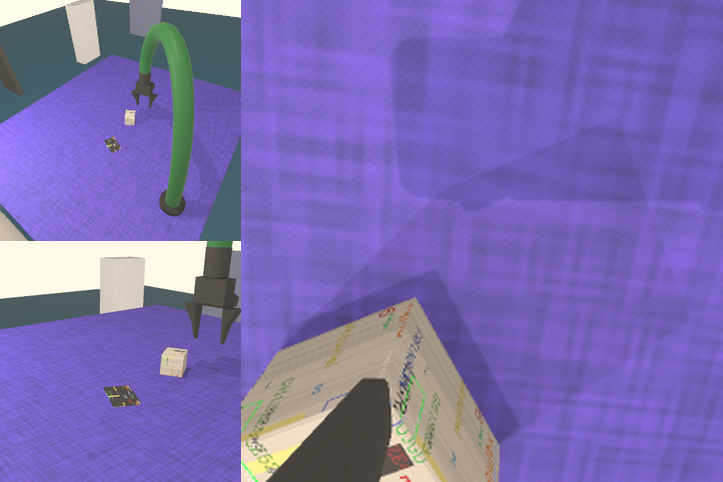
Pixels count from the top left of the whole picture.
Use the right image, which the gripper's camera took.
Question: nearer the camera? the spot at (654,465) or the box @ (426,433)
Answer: the box @ (426,433)

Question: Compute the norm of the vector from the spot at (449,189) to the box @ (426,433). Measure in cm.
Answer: 6.5 centimetres

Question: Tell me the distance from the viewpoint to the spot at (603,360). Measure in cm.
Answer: 17.0 centimetres

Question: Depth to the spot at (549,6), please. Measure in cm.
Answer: 13.0 centimetres

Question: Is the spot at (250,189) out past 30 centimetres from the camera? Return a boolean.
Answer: false

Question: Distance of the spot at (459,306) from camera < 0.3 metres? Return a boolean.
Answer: true

